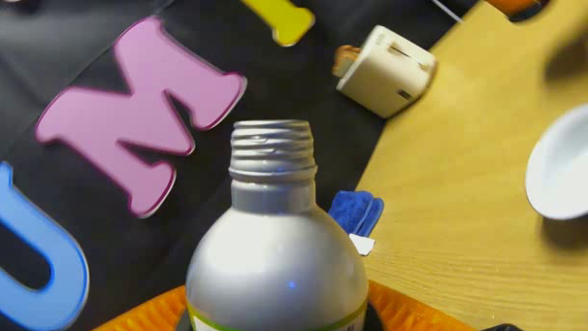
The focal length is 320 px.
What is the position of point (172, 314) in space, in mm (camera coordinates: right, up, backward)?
(-43, -63, -96)

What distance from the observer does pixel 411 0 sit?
2.018ft

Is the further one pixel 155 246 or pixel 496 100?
pixel 155 246

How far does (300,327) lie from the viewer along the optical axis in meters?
0.07

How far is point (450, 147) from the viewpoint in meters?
0.35

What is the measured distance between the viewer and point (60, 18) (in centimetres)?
43.0

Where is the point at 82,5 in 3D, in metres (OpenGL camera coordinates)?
(-0.441, 0.370, -0.453)

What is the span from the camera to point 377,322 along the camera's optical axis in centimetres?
9.4

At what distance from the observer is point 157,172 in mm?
454

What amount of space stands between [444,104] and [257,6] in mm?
456

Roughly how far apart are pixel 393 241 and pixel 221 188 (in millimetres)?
288

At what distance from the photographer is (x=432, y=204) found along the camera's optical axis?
32.0 cm

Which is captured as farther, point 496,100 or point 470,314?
point 496,100

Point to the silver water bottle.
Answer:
[277,269]

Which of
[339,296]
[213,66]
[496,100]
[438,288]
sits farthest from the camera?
[213,66]

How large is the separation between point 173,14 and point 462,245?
2.104ft

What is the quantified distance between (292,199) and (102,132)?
1.526 ft

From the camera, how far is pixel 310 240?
0.08 meters
